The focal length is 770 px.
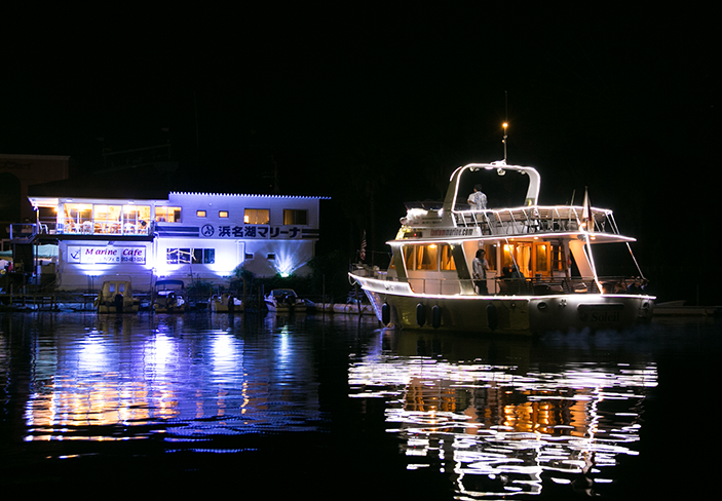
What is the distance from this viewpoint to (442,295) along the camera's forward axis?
26.6m

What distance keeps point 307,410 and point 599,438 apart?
4.15 meters

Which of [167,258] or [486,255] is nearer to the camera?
[486,255]

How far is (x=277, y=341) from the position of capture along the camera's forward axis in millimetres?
24209

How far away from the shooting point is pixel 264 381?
1426 centimetres

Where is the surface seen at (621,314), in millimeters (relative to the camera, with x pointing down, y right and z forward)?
(1898, 7712, 22682)

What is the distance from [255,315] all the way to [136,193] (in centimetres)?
1463

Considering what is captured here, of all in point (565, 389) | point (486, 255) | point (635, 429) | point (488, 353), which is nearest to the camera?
point (635, 429)

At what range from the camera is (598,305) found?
22.4 metres

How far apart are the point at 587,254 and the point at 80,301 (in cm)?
3294

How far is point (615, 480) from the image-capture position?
7383 millimetres

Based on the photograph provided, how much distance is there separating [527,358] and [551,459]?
34.7 ft

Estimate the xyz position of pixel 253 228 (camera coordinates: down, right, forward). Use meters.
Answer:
(-1.53, -7.45, 52.99)

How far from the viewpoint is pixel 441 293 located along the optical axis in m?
27.0

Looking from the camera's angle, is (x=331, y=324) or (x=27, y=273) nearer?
(x=331, y=324)

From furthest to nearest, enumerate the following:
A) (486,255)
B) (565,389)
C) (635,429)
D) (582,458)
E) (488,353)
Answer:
(486,255)
(488,353)
(565,389)
(635,429)
(582,458)

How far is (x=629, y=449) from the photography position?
8.63 m

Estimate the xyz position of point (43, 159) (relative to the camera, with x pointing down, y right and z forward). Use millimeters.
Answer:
(-7263, -25362, 61245)

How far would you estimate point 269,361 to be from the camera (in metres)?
17.9

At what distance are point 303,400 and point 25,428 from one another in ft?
13.4

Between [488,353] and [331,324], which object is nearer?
[488,353]

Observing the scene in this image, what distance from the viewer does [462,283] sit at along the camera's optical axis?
25927 mm

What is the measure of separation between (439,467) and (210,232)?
4607 cm
